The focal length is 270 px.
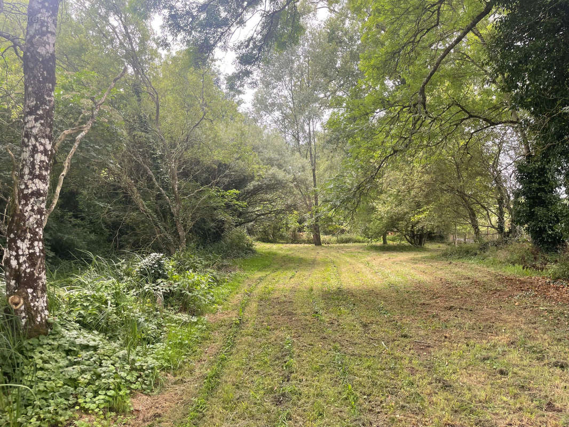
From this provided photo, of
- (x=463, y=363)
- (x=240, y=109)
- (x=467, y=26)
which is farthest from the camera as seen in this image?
(x=240, y=109)

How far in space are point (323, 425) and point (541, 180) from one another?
9003 millimetres

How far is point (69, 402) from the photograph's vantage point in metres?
2.32

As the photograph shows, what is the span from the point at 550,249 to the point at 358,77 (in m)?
11.0

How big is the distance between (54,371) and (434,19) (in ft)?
29.1

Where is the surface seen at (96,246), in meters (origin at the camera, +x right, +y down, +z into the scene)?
(-5.50, 0.96, 7.77)

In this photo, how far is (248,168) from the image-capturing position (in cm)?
1218

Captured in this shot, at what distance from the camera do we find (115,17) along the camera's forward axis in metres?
7.84

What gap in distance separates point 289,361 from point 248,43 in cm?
637

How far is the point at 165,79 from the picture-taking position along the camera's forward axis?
859 cm

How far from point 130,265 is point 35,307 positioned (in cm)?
271

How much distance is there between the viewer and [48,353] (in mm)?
2559

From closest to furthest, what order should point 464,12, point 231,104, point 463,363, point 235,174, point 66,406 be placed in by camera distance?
point 66,406
point 463,363
point 464,12
point 231,104
point 235,174

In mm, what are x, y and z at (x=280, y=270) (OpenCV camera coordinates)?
(-161, 2282, 10664)

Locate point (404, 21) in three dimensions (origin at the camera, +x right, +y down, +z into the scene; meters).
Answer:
(2.57, -4.12, 5.69)

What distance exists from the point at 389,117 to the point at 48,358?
775 cm

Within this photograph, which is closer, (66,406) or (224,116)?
(66,406)

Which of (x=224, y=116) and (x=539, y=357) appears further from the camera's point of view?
(x=224, y=116)

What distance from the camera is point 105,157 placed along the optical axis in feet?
22.4

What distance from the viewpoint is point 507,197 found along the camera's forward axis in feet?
32.4

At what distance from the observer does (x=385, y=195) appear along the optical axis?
14.9m

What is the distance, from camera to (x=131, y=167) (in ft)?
27.0

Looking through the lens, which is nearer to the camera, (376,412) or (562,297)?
(376,412)
